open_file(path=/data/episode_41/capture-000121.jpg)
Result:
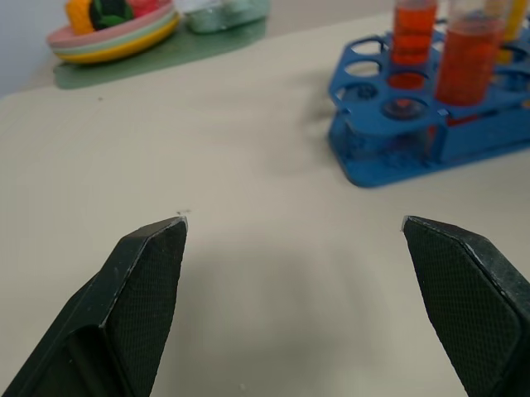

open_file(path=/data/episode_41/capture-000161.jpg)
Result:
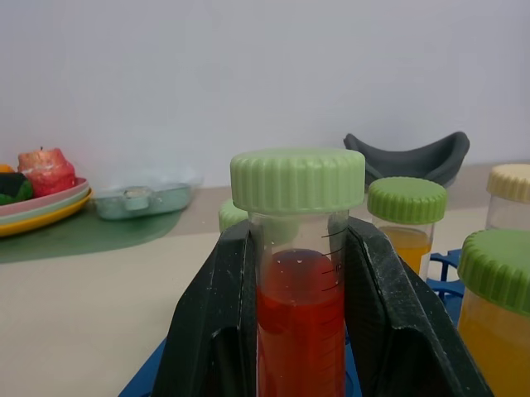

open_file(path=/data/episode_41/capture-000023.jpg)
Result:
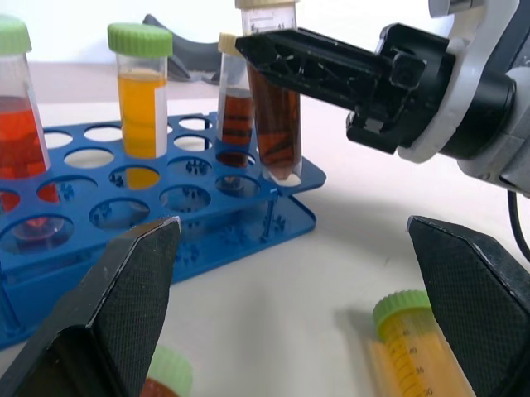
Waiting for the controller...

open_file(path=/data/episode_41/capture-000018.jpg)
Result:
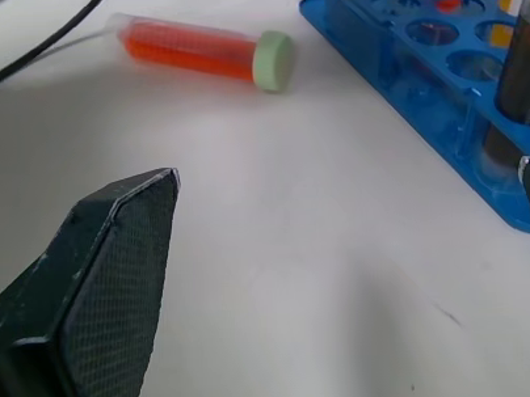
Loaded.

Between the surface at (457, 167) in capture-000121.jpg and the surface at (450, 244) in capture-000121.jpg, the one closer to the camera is the surface at (450, 244) in capture-000121.jpg.
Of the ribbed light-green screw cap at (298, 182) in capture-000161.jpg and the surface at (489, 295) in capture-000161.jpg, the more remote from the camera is the surface at (489, 295) in capture-000161.jpg.
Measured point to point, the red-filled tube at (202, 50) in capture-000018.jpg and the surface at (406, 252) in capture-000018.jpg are 162 millimeters apart.
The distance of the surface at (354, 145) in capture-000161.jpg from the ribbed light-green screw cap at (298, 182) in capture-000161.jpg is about 469 millimeters.
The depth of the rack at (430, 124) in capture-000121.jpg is 190 millimeters.
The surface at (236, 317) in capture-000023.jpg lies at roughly 170 millimeters from the camera.
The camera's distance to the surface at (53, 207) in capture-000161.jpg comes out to 415 millimeters.
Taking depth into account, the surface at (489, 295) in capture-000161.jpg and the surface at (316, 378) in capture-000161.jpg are 54 millimeters apart.
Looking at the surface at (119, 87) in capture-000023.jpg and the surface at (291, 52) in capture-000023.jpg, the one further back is the surface at (119, 87) in capture-000023.jpg.
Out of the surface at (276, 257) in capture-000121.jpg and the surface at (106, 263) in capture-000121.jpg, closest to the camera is the surface at (106, 263) in capture-000121.jpg.
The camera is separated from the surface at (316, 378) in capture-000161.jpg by 88 millimeters.
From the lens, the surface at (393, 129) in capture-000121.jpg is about 190 millimeters away.
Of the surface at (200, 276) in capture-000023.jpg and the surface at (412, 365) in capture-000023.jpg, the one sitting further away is the surface at (200, 276) in capture-000023.jpg.
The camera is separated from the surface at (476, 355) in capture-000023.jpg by 70 millimeters.
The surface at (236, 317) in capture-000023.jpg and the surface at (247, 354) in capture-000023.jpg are 21 millimeters apart.
